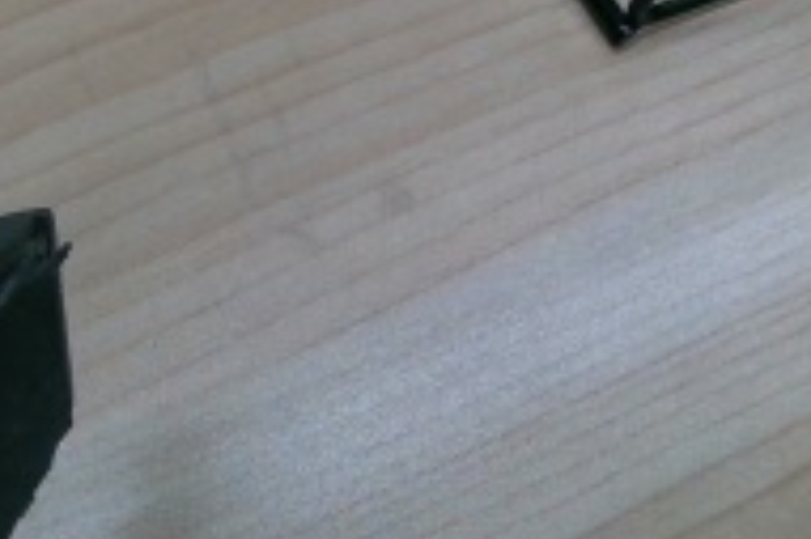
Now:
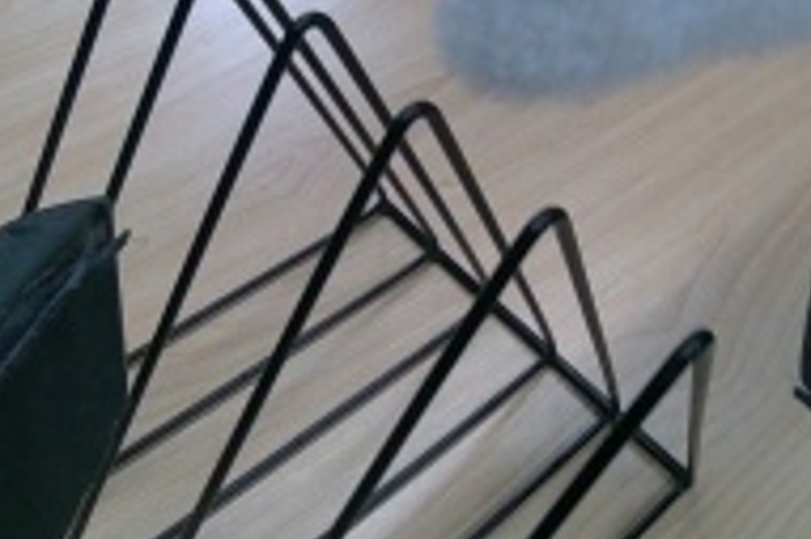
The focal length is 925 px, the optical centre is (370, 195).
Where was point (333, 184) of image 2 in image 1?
out of view
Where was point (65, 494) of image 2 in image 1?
on the gripper
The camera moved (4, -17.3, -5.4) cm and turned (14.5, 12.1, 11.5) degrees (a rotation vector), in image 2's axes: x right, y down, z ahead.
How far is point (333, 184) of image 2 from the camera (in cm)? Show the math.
In image 1: out of view, so can't triangulate
Depth by eye ~ 39.4 cm
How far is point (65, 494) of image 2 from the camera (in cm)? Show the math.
In image 1: it moves with the camera, so can't triangulate
Depth by eye ~ 8.2 cm
